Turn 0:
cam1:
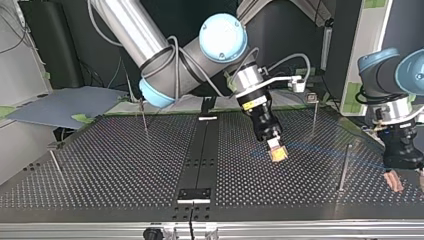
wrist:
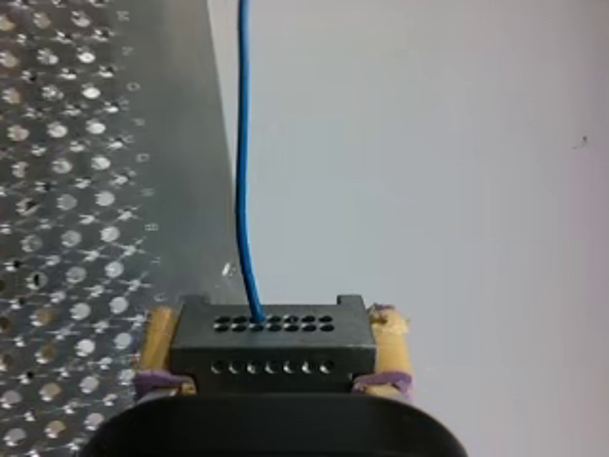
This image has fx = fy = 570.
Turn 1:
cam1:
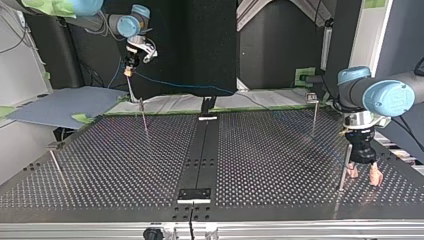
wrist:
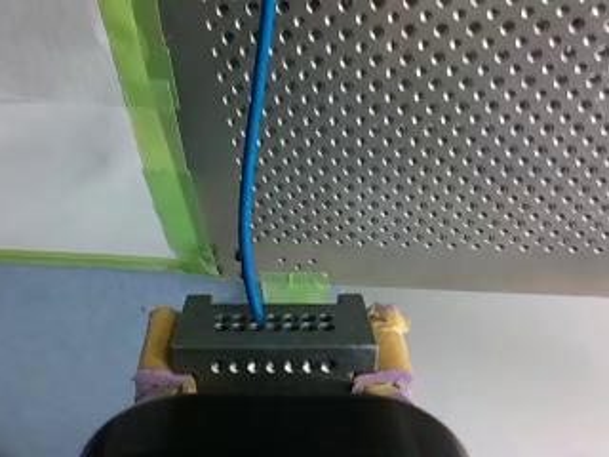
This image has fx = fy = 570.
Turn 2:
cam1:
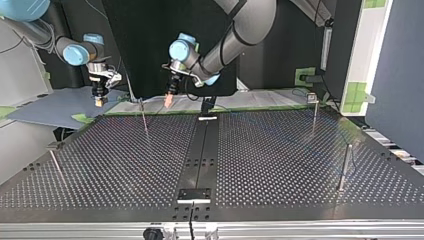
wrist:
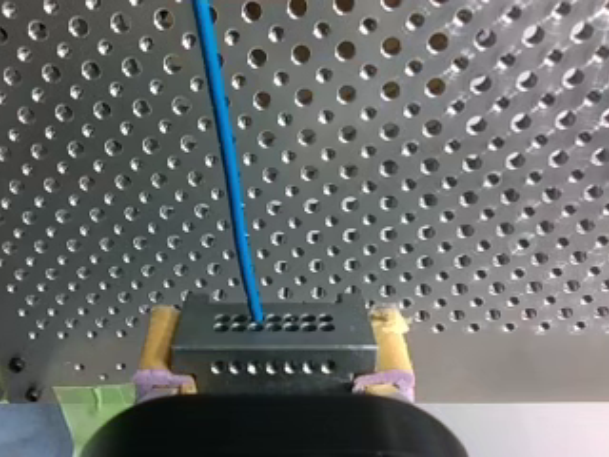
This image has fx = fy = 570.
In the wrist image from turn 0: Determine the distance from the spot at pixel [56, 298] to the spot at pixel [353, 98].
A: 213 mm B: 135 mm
A
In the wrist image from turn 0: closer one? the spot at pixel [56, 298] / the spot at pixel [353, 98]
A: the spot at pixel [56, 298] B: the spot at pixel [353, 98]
A
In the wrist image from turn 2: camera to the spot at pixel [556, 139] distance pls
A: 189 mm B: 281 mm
B
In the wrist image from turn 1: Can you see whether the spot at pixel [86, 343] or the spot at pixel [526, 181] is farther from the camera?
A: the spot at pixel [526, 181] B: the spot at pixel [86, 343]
B
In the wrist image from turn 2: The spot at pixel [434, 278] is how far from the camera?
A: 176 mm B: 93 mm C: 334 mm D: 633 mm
C
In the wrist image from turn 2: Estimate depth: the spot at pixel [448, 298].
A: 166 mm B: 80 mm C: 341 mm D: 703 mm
C
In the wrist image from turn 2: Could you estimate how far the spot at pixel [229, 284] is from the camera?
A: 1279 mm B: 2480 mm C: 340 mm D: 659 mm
C
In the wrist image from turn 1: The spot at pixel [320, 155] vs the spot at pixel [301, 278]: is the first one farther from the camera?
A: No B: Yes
A
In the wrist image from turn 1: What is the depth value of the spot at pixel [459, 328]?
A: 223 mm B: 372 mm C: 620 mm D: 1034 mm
C
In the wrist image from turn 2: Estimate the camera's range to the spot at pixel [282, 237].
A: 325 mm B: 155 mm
A
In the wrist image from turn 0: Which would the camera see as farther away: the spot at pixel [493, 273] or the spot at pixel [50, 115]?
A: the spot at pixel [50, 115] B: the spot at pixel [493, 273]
B
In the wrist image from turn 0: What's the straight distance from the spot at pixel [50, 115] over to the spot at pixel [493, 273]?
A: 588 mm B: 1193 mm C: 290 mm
C
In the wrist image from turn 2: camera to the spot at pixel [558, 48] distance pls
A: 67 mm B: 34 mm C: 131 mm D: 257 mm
D
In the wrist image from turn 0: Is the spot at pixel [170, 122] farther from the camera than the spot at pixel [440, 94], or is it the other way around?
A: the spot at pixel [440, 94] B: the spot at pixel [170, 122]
A
